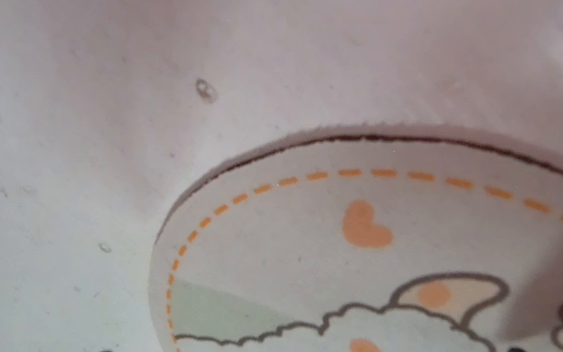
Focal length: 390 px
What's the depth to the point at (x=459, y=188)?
Roughly 8.3 centimetres.
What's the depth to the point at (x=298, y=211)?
Roughly 10.4 centimetres.
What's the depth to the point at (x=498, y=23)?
Roughly 6.5 centimetres.
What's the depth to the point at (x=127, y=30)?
Roughly 9.6 centimetres.
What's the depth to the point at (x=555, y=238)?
Roughly 8.0 centimetres.
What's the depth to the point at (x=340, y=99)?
Roughly 8.4 centimetres.
